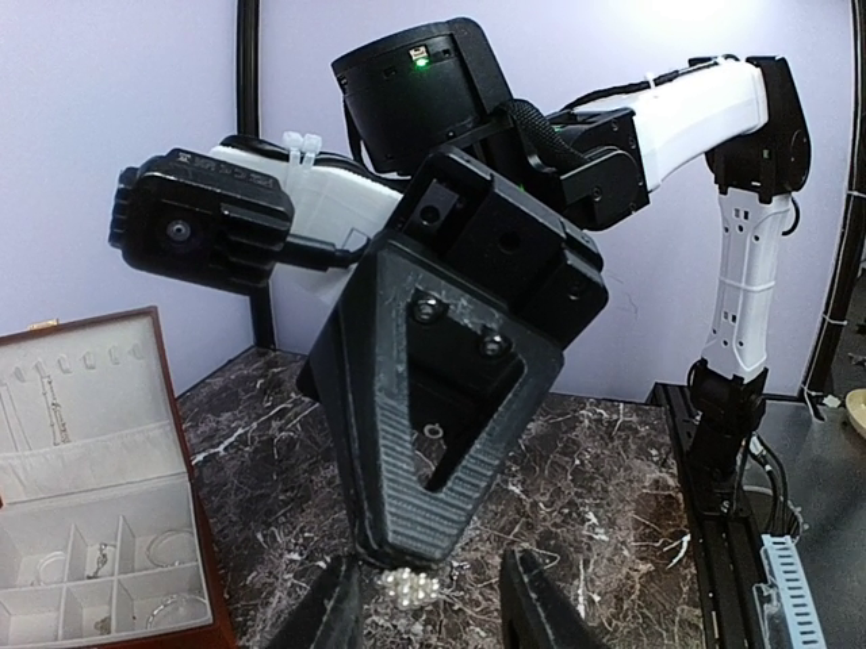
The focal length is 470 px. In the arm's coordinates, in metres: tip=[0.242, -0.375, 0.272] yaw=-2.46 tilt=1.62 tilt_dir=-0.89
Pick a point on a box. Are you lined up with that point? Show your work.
Box: pixel (122, 476)
Where the gripper would land, going straight down: (432, 572)
Gap right in the picture: about -0.299 m
Gap up in the picture: about 0.230 m
Picture right, in the arm's axes = (cos(yaw), sin(yaw)) = (cos(-2.46), sin(-2.46)) = (-0.777, -0.630)
Picture up, in the arm's axes = (-sin(yaw), cos(yaw)) = (0.630, -0.777)
Move = gap right * picture right + gap up * picture up = -0.299 * (-0.777, -0.630) + 0.230 * (0.630, -0.777) = (0.377, 0.010) m
Target = tip + move = (0.242, -0.375) + (0.377, 0.010) = (0.619, -0.365) m
Length of the move = sqrt(0.377^2 + 0.010^2) = 0.377 m
Lined up (within 0.02 m)? 0.377 >= 0.02, so no
